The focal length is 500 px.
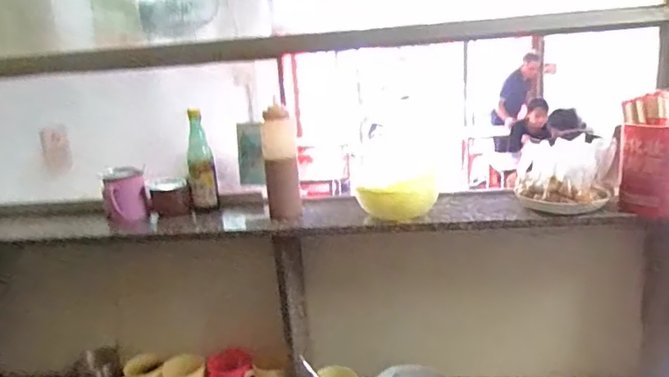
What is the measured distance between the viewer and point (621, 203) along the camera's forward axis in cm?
98.6

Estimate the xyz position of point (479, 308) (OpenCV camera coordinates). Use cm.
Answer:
(38.3, 31.8, 133.7)

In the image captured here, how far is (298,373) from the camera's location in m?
1.196

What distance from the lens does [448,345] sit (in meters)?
1.343

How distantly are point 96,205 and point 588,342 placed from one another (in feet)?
4.271

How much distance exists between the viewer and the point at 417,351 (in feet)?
4.404

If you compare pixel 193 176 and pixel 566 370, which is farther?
pixel 566 370

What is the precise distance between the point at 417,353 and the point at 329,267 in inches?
14.19

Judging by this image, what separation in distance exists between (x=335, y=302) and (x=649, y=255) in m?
0.703

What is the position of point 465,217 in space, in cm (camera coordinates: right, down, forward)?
(26.3, 5.9, 101.6)

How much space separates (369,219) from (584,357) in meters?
0.690

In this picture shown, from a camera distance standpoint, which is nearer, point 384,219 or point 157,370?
point 384,219

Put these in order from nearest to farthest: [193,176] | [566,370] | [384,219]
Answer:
[384,219] < [193,176] < [566,370]

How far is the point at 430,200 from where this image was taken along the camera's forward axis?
40.20 inches

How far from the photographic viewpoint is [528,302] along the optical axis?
4.314 ft

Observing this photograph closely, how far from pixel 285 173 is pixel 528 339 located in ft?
2.557

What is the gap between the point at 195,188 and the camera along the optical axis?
118.2 centimetres

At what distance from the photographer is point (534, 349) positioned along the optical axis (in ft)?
4.315

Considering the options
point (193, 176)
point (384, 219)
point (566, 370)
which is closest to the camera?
point (384, 219)

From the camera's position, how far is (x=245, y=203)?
1.231m

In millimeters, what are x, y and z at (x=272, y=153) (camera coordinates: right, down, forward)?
(-132, -74, 1073)

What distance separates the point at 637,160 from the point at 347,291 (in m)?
0.698
